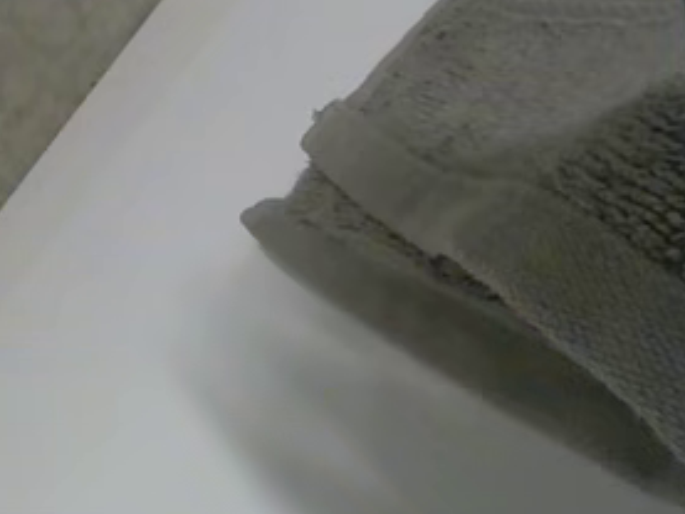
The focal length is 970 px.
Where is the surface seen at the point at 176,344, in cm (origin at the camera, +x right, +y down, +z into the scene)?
(-5.4, 2.8, 31.1)

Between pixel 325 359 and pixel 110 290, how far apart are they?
16.5 centimetres

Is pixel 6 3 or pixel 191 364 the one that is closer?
pixel 191 364

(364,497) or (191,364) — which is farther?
(191,364)

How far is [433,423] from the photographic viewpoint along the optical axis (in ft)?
0.676

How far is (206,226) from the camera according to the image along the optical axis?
0.350 metres

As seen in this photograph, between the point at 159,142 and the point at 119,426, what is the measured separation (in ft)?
0.582

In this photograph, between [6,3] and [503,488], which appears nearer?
[503,488]

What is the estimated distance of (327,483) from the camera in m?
0.220

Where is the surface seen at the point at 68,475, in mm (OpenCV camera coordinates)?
(-91, 73, 316)

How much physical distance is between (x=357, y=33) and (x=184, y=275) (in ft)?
0.350

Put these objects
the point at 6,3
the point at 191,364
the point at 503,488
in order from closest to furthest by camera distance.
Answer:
1. the point at 503,488
2. the point at 191,364
3. the point at 6,3

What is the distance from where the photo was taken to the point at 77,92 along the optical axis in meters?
0.637

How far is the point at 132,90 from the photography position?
55.0 cm

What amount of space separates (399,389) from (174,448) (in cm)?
8.5

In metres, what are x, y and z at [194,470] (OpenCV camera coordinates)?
(-0.040, 0.057, 0.261)

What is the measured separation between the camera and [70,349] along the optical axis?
38.2 centimetres

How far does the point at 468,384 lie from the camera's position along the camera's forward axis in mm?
205

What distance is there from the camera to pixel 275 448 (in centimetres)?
24.1

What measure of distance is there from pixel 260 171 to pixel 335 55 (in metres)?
0.052

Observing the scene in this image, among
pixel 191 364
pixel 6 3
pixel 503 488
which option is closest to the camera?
pixel 503 488

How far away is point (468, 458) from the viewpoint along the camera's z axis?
19.4cm

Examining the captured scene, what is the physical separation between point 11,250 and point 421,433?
1.298ft
